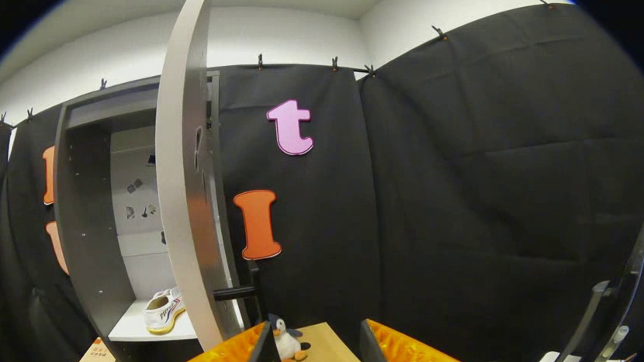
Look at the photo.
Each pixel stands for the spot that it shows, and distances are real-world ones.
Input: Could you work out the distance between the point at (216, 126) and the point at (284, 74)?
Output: 29.8 inches
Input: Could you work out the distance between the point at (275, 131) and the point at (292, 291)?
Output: 30.7 inches
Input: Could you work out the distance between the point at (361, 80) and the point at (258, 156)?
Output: 26.8 inches
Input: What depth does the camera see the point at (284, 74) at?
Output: 42.2 inches
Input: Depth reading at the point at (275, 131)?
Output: 40.5 inches
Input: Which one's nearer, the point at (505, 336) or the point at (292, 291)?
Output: the point at (505, 336)
